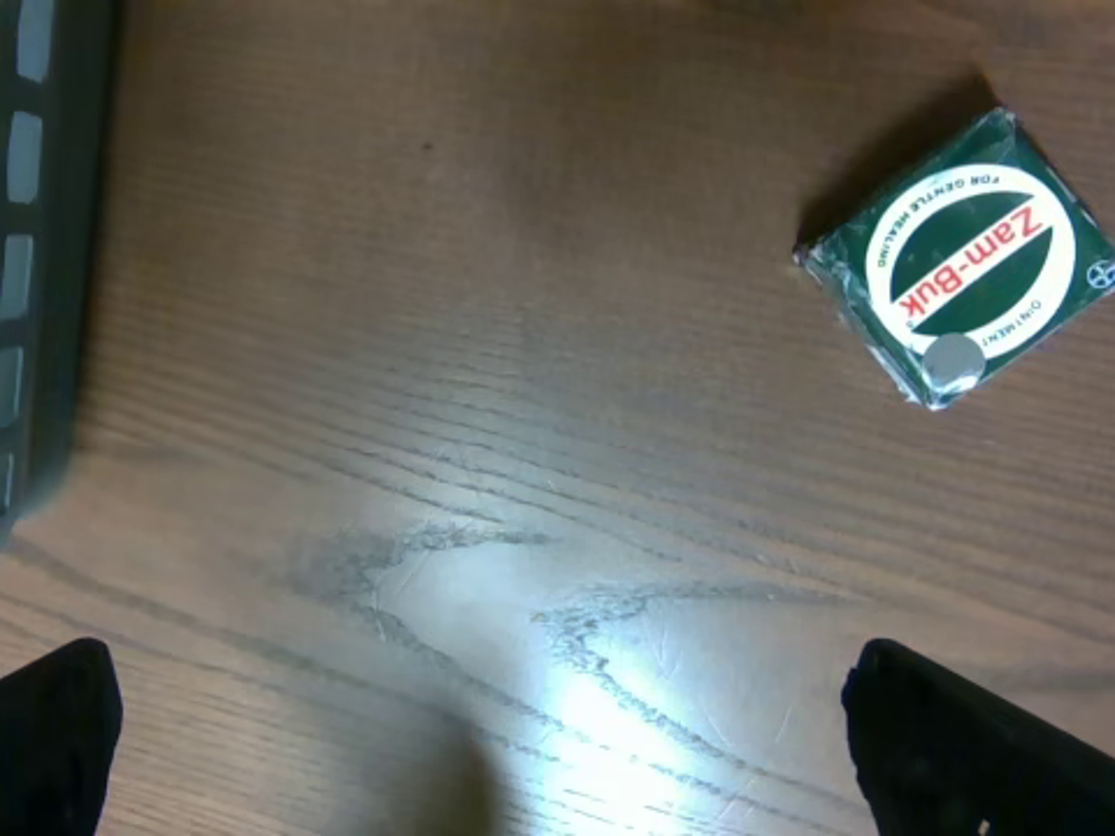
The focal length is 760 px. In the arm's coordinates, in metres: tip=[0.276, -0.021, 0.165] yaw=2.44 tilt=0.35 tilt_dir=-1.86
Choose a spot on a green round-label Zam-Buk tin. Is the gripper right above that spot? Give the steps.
Green round-label Zam-Buk tin: pixel (972, 258)
Going straight down, the gripper lands at: (545, 445)
Gap right in the picture ≈ 0.122 m
Gap up in the picture ≈ 0.064 m
Picture right, in the arm's axes = (cos(yaw), sin(yaw)) = (cos(2.44), sin(2.44)) = (-0.764, 0.645)
Picture up, in the arm's axes = (-sin(yaw), cos(yaw)) = (-0.645, -0.764)
Move = gap right * picture right + gap up * picture up = 0.122 * (-0.764, 0.645) + 0.064 * (-0.645, -0.764) = (-0.134, 0.030) m
Target = tip + move = (0.276, -0.021) + (-0.134, 0.030) = (0.142, 0.009) m
Length of the move = sqrt((-0.134)^2 + 0.030^2) = 0.137 m
Lined up (within 0.02 m)? 0.137 >= 0.02, so no
